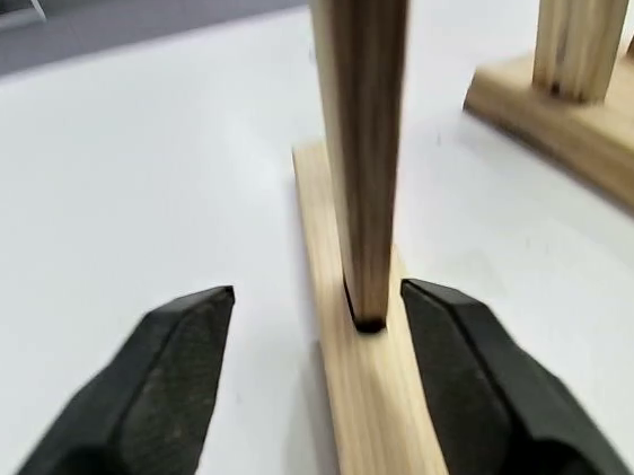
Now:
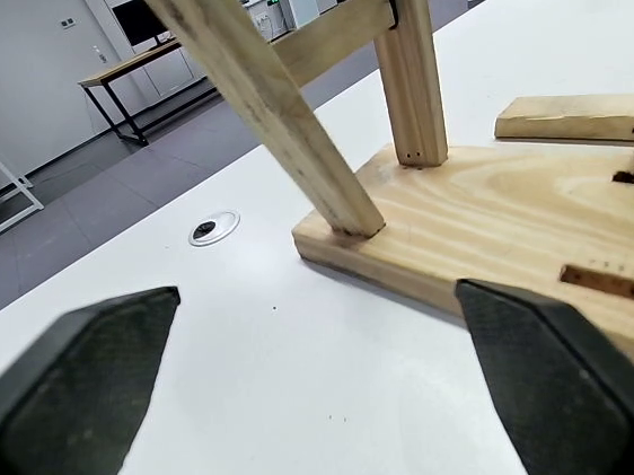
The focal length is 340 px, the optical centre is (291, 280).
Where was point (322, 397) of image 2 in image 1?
[495, 247]
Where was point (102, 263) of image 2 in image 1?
[195, 56]
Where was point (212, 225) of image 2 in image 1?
hidden
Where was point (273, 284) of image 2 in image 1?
[425, 133]
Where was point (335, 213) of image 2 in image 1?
[561, 62]
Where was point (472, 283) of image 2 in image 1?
on the gripper
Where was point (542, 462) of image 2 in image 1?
on the gripper
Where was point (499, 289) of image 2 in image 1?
on the gripper
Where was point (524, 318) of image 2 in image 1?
on the gripper
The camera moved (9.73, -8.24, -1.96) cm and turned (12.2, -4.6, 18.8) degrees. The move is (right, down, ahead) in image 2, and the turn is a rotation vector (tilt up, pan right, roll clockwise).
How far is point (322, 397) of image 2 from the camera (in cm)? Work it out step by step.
In image 1: (495, 247)
Lens distortion: small
With the camera's turn undone = (495, 247) rotated by (-12.2, 4.6, -18.8) degrees = (518, 248)
Disparity in x = 518 − 322 = 196 px
Pixels from centre = 518 − 291 = 227 px
Depth = (focal length × move right − pixels from centre × move ahead) / disparity = (340 × 9.73 − 227 × (-1.96)) / 196 = (3308.2 − (-444.92)) / 196 = 3753.12 / 196 = 19.1 cm
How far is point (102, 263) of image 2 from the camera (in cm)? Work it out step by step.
In image 1: (195, 56)
Lens distortion: small
With the camera's turn undone = (195, 56) rotated by (-12.2, 4.6, -18.8) degrees = (183, 183)
Disparity in x = 183 − 102 = 81 px
Pixels from centre = 183 − 291 = -108 px
Depth = (focal length × move right − pixels from centre × move ahead) / disparity = (340 × 9.73 − (-108) × (-1.96)) / 81 = (3308.2 − 211.68) / 81 = 3096.52 / 81 = 38.2 cm
